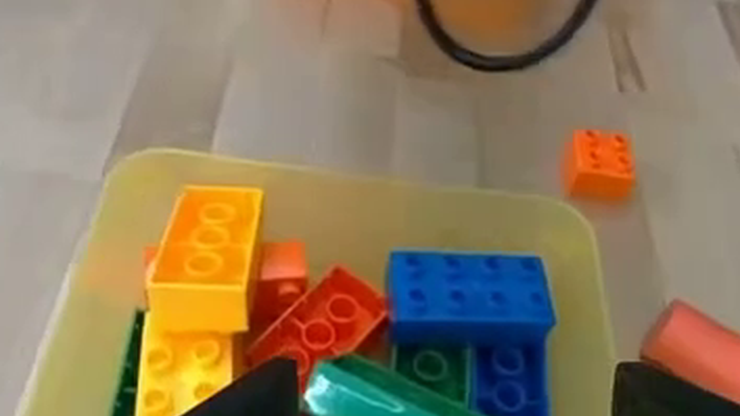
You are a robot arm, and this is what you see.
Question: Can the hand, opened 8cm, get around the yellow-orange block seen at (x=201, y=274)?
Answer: Yes.

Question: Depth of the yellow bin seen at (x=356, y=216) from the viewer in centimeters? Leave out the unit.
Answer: 28.0

